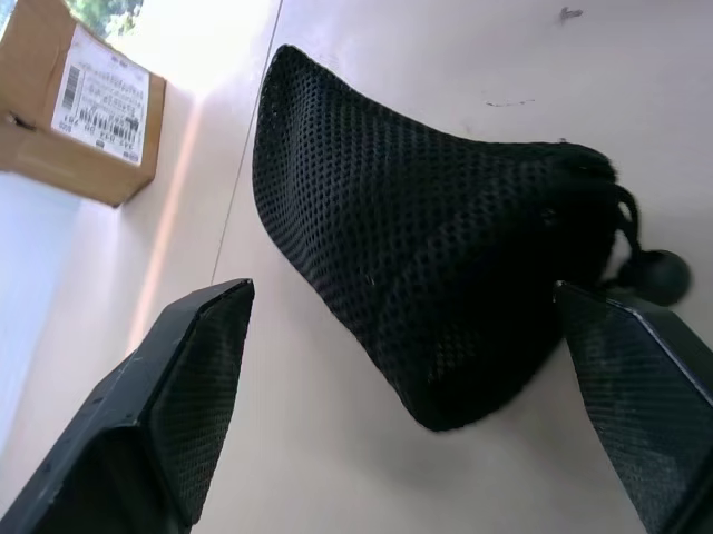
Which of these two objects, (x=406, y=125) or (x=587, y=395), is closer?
(x=587, y=395)

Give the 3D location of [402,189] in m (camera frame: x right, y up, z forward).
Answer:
(0.011, 0.019, 0.106)

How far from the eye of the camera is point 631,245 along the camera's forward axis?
0.320ft

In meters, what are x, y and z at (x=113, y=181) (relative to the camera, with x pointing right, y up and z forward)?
(-0.209, 0.075, 0.373)

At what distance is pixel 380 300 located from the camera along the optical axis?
10.0 cm

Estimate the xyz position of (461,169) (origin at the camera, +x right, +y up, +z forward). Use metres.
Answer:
(0.023, 0.022, 0.098)

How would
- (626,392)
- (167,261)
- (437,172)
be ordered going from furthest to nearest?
1. (167,261)
2. (437,172)
3. (626,392)

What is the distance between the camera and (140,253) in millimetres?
341

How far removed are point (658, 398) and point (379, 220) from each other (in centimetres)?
6.6

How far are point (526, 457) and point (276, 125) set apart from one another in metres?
0.139

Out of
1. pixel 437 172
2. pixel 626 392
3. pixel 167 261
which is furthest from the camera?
pixel 167 261

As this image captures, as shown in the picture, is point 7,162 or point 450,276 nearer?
point 450,276

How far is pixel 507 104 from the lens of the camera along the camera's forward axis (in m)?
0.136

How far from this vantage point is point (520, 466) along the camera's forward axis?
3.73 inches

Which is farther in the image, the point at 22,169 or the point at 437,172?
the point at 22,169

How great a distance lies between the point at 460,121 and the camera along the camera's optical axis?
0.494 feet

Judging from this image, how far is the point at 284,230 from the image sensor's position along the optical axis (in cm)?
15.6

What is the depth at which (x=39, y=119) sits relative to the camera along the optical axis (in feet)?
0.997

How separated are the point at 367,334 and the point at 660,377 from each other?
0.058 m

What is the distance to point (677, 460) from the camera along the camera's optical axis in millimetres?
61

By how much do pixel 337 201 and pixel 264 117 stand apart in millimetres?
73

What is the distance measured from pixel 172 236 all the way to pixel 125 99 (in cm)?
15.5

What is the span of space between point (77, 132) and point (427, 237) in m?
0.340
